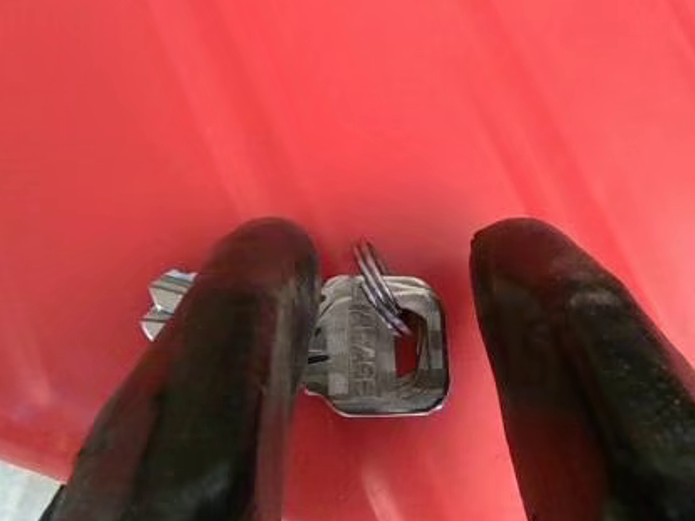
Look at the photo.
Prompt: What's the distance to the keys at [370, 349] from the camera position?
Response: The camera is 10.0 cm from the keys at [370, 349].

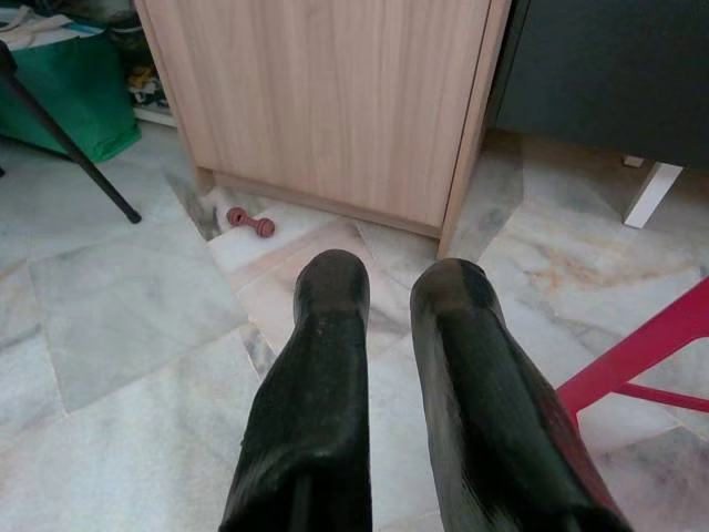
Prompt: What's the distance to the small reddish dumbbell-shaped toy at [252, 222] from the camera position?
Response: The camera is 93.1 cm from the small reddish dumbbell-shaped toy at [252, 222].

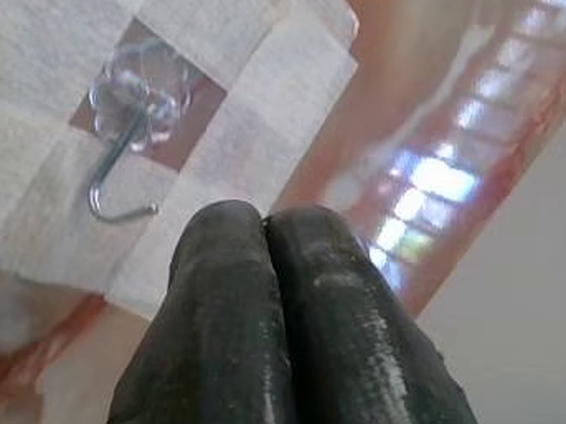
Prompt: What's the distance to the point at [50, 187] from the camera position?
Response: The camera is 12.4 cm from the point at [50, 187].

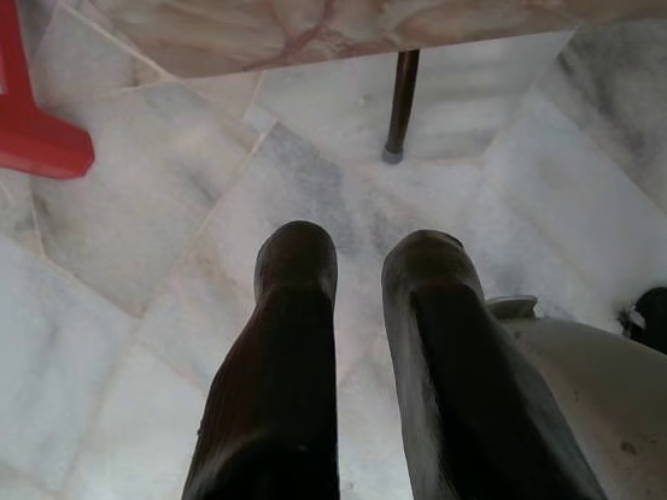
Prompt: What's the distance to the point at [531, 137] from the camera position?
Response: The camera is 61.7 cm from the point at [531, 137].

